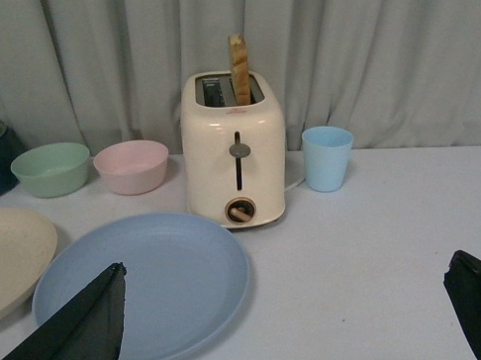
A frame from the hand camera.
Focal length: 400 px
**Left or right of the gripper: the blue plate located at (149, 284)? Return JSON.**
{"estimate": "left"}

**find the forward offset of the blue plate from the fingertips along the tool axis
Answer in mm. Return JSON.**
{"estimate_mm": 248}

